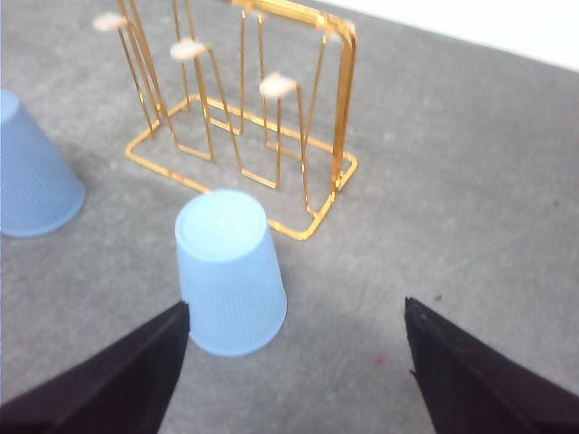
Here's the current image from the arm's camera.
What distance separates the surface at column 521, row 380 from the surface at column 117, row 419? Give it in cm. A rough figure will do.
~8 centimetres
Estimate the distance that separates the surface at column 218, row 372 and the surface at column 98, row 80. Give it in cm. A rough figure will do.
Around 42 centimetres, point to point.
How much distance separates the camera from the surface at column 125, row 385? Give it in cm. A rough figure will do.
Somewhere near 9 centimetres.
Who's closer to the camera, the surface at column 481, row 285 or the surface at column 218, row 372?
The surface at column 218, row 372, I think.
